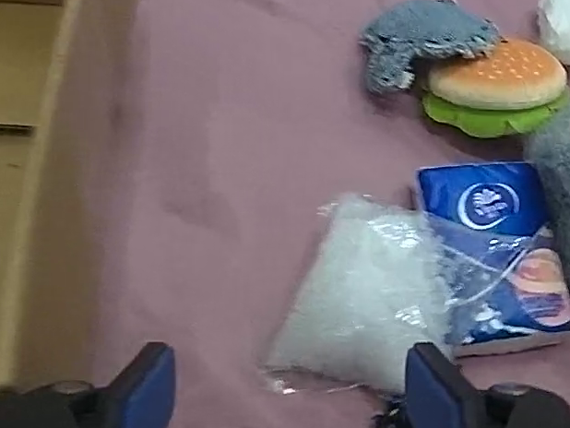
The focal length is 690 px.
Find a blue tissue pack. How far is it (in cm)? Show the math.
Position in the image: (488, 208)
Opposite edges: (474, 164), (516, 351)
Span in pixels = sqrt((516 - 474)^2 + (351 - 164)^2) = 192 px
Actual span ≈ 7.3 cm
Distance = focal length * actual span / span in pixels = 690 * 7.3 / 192 = 26.2 cm
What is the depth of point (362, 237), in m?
0.23
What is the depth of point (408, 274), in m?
0.22
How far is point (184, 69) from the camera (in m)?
0.29
